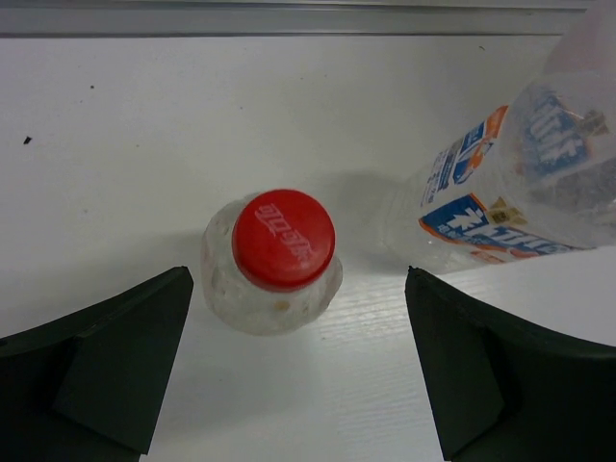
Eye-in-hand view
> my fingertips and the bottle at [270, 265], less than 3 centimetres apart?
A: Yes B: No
B
